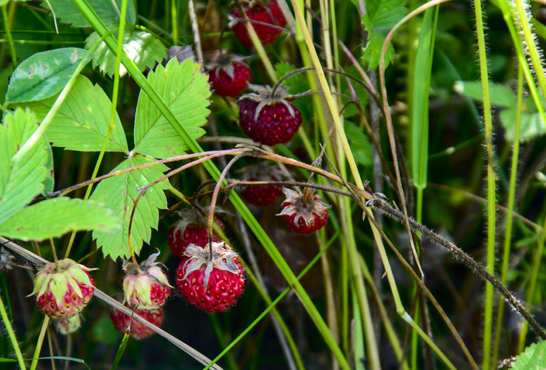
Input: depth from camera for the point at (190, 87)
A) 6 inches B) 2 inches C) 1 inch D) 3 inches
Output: A
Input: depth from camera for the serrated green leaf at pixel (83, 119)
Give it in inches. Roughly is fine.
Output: 6 inches
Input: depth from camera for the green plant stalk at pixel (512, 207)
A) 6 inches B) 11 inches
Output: A
